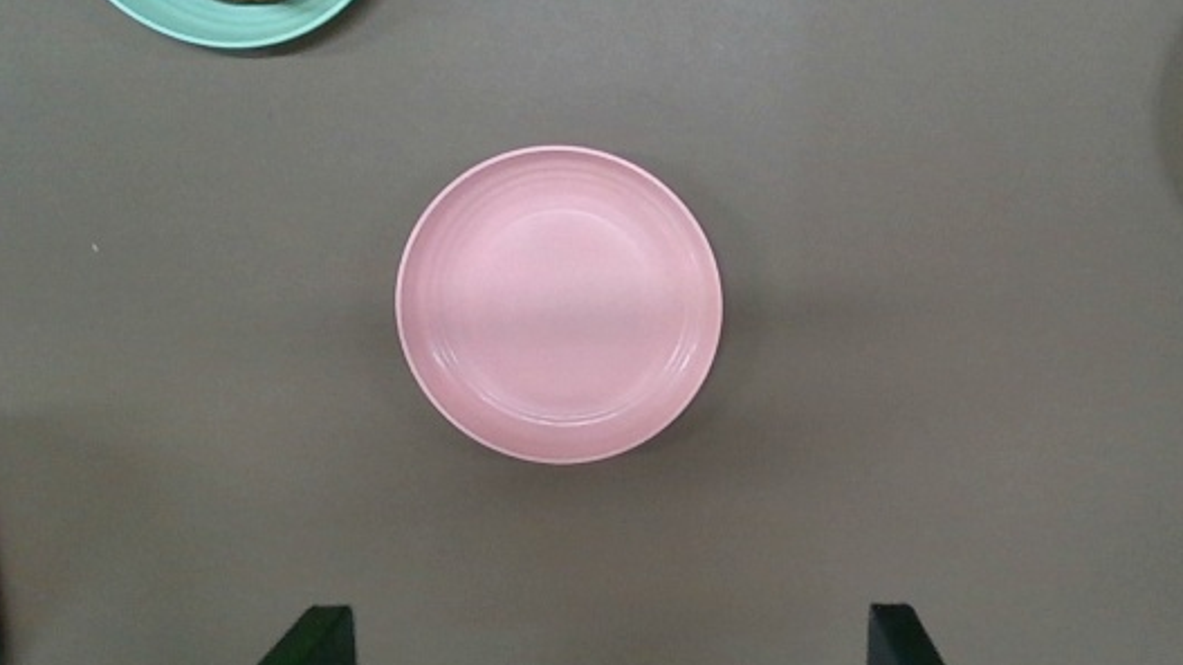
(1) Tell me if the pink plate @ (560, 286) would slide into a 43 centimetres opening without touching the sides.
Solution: yes
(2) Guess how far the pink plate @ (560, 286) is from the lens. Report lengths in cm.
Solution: 55.3
